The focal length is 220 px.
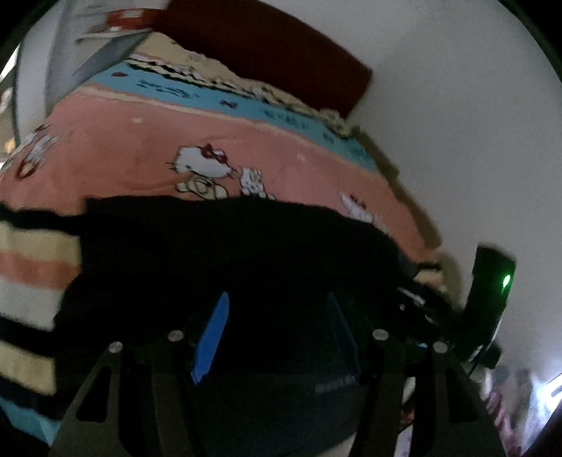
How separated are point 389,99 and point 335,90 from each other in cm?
39.0

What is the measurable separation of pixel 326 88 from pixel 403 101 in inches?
20.95

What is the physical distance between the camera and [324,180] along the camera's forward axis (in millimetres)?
724

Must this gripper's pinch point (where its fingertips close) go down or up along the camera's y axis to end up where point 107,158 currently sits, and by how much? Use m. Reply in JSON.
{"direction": "up", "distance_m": 0.186}

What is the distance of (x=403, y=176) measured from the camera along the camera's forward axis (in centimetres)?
104.5

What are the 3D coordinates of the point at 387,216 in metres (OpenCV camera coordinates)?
(0.471, -0.088, 0.844)

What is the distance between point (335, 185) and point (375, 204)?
0.228 metres

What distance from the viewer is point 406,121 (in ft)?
3.314

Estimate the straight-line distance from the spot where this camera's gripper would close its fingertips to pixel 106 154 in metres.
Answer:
0.425

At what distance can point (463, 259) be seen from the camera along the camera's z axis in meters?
0.707

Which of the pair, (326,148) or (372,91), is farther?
(372,91)

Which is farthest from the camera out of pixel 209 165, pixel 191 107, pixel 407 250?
pixel 407 250

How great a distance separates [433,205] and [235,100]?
3.479ft

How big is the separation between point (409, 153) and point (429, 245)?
0.543m

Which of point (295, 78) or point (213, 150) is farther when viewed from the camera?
point (295, 78)

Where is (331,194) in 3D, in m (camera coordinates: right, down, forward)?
(0.177, -0.141, 0.693)

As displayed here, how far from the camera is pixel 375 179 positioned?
1022 millimetres

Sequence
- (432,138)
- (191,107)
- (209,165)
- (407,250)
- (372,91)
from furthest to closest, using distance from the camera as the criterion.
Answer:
(372,91), (432,138), (407,250), (191,107), (209,165)

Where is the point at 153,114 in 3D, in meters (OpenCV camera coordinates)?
(-0.351, -0.345, 0.461)

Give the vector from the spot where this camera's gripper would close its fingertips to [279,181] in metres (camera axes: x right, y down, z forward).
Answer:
(0.005, -0.182, 0.435)

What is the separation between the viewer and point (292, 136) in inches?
32.27

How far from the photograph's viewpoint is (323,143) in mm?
972

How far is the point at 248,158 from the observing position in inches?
21.80

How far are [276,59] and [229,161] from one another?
1.020 meters

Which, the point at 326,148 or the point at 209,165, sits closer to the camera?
the point at 209,165

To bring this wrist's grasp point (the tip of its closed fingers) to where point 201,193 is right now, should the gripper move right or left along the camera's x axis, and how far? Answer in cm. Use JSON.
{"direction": "left", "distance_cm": 14.5}

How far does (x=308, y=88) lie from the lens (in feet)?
3.905
